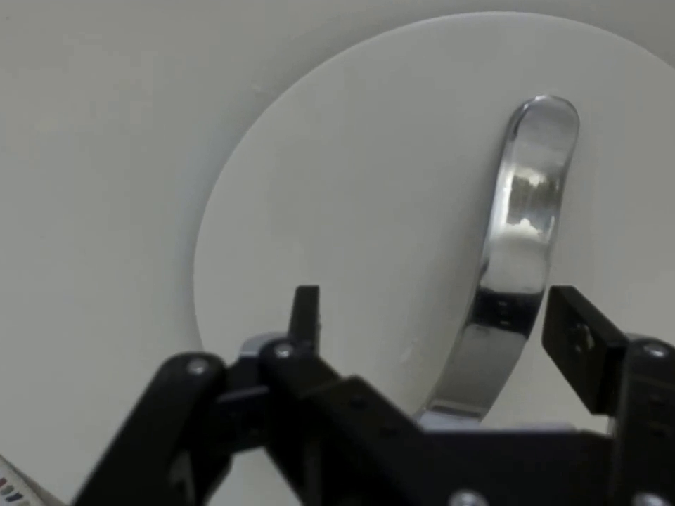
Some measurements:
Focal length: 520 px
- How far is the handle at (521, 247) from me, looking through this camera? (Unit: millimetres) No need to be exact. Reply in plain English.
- 172 mm or so.
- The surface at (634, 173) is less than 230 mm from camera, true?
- Yes
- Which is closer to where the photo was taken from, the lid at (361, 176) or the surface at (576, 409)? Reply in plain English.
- The lid at (361, 176) is closer to the camera.
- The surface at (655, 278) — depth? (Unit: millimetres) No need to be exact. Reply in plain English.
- It's 186 mm away.
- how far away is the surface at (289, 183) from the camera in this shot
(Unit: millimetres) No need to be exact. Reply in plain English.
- 182 mm.
